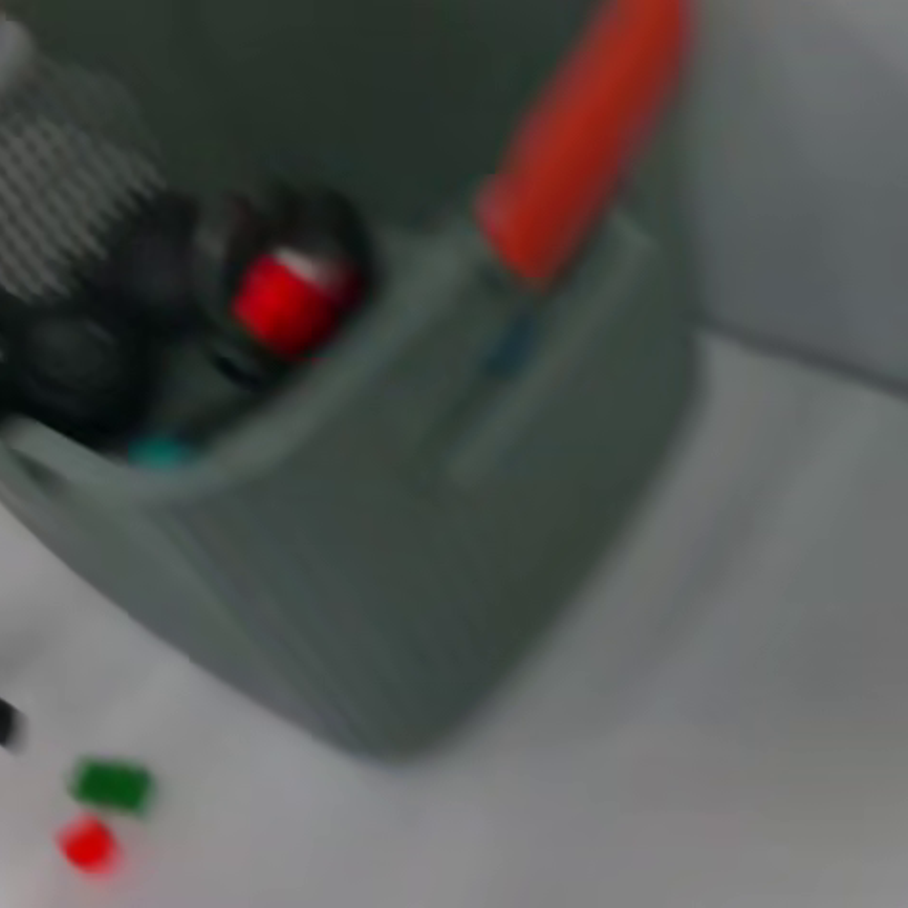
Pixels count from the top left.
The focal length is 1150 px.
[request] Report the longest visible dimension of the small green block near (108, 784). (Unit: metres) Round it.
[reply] The overall length of the small green block near (108, 784) works out to 0.03 metres.
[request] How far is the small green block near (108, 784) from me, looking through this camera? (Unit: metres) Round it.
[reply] The depth at the small green block near (108, 784) is 0.46 metres.
